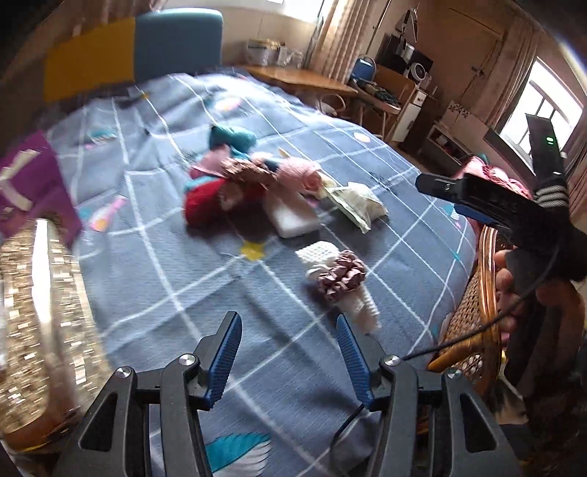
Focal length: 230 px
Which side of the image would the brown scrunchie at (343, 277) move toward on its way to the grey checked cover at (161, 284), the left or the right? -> left
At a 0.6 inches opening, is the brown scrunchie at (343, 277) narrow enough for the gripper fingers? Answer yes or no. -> no
